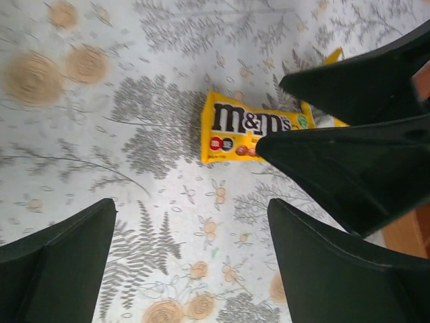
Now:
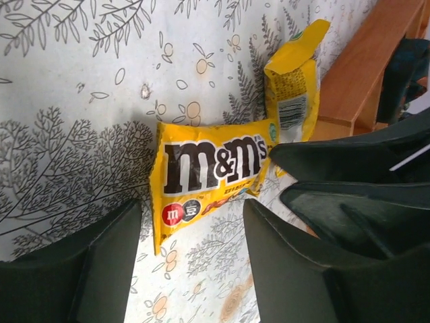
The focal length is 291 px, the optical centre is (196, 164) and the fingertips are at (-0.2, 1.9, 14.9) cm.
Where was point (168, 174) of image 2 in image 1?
[214, 120]
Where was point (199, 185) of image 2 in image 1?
[232, 129]
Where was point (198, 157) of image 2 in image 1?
[232, 112]
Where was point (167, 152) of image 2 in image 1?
[215, 107]
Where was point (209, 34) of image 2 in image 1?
[249, 56]
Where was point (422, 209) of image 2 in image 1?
[396, 147]
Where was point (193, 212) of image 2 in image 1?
[228, 146]
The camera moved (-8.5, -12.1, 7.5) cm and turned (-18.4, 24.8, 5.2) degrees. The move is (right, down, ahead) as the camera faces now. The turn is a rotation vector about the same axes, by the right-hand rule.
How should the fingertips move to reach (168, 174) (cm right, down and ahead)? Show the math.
Same point in image 1: (214, 120)
Lens distortion: small
With the camera's turn undone = (214, 120) rotated by (18.4, -24.8, -5.2) degrees = (66, 11)
Disparity in y = 11 - 174 = -163 px
Pixels from centre = 11 - 164 = -153 px
Depth = (focal length * move down - pixels from centre * move ahead) / disparity = (291 * (-12.1) - (-153) * 7.5) / (-163) = (-3521.1 - (-1147.5)) / (-163) = -2373.6 / (-163) = 14.6 cm
Right of the camera = (x - centre x) * depth / focal length = (168 - 196) * 14.6 / 291 = -1.4 cm
Down from the camera = (y - centre y) * depth / focal length = (174 - 164) * 14.6 / 291 = 0.5 cm
From the fingertips = (right, down, depth) - fingertips = (-1.4, 0.5, 14.6) - (-0.2, 1.9, 14.9) = (-1.2, -1.4, -0.3) cm
Between the fingers? maybe
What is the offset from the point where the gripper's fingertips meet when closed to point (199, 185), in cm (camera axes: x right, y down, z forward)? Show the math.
Same point in image 1: (232, 129)
Lens distortion: small
With the camera's turn undone = (232, 129) rotated by (18.4, -24.8, -5.2) degrees = (90, 24)
Disparity in y = 24 - 185 = -161 px
Pixels from centre = 24 - 164 = -140 px
Depth = (focal length * move down - pixels from centre * move ahead) / disparity = (291 * (-12.1) - (-140) * 7.5) / (-161) = (-3521.1 - (-1050)) / (-161) = -2471.1 / (-161) = 15.3 cm
Right of the camera = (x - centre x) * depth / focal length = (199 - 196) * 15.3 / 291 = 0.2 cm
Down from the camera = (y - centre y) * depth / focal length = (185 - 164) * 15.3 / 291 = 1.1 cm
From the fingertips = (right, down, depth) - fingertips = (0.2, 1.1, 15.3) - (-0.2, 1.9, 14.9) = (0.4, -0.8, 0.4) cm
Between the fingers? maybe
